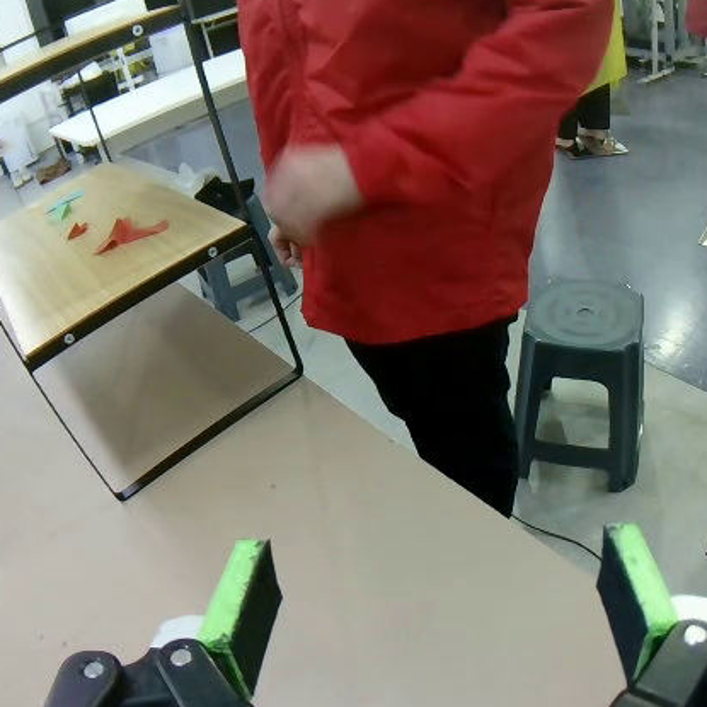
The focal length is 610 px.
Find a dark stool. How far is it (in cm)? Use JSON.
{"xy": [585, 326], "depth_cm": 128.5}
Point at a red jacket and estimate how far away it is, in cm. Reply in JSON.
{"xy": [436, 62], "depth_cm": 48.3}
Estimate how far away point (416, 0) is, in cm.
44.2
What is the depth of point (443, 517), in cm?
43.2
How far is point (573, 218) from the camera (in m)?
2.509
